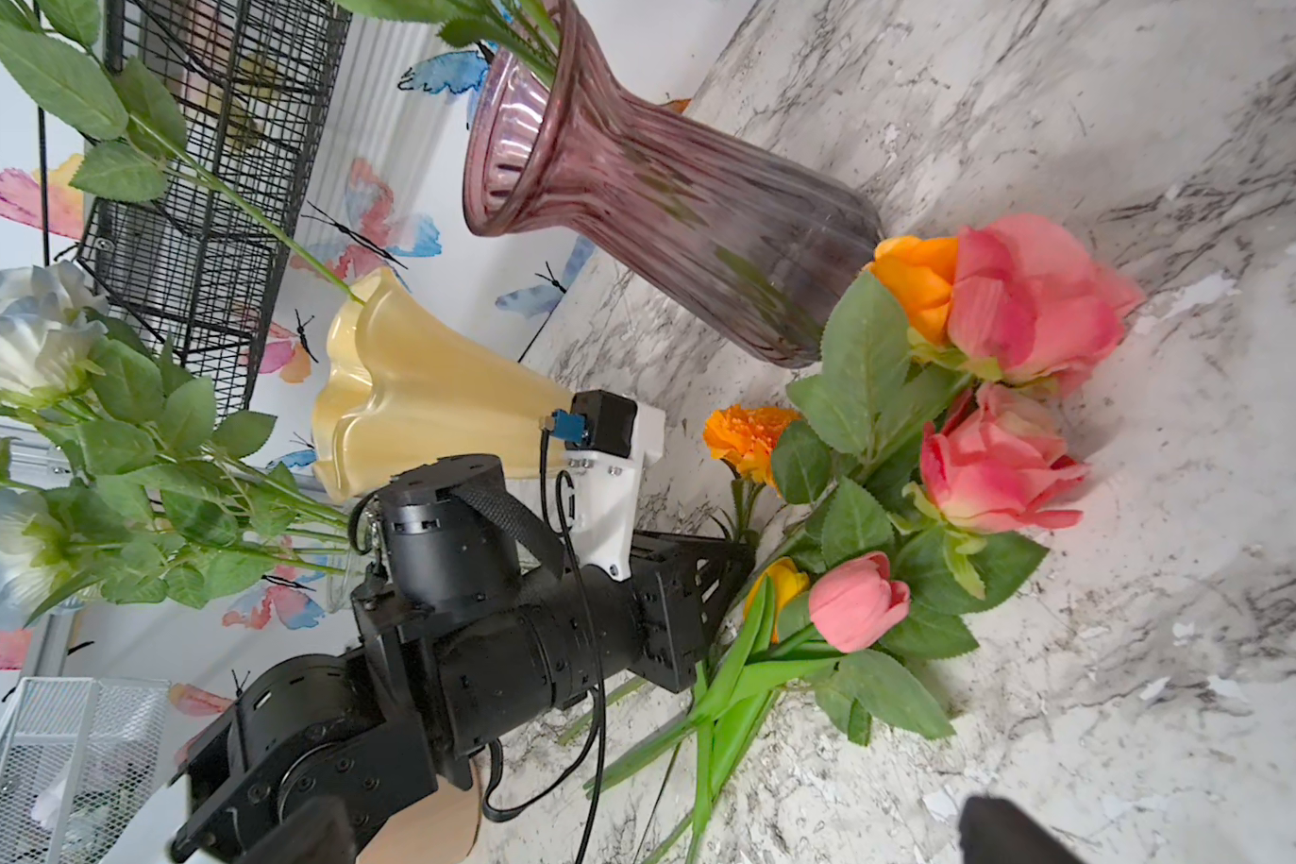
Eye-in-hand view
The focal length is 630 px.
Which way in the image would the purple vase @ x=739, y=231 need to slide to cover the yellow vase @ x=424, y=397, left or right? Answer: Left
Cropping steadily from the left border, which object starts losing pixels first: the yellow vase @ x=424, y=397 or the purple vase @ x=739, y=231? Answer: The yellow vase
